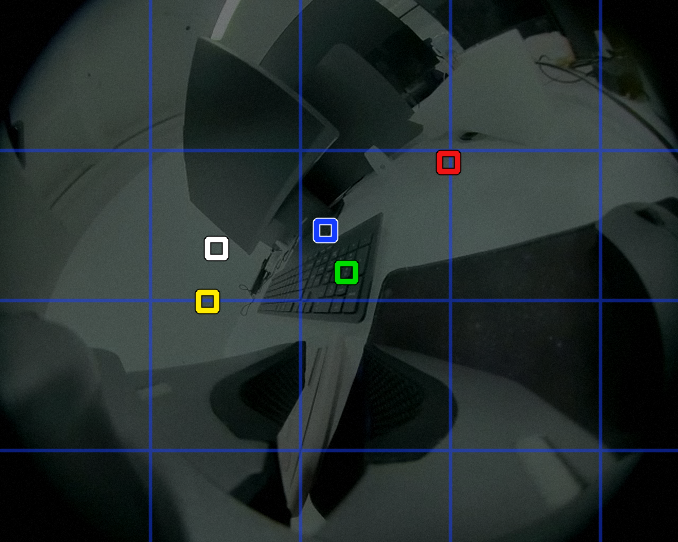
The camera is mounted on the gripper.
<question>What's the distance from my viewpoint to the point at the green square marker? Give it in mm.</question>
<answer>170 mm</answer>
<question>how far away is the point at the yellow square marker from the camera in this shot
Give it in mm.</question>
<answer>1009 mm</answer>
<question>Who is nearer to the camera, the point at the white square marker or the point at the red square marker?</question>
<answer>The point at the red square marker</answer>
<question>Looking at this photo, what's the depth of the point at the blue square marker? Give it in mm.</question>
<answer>358 mm</answer>
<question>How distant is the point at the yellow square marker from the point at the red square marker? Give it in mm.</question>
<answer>1481 mm</answer>
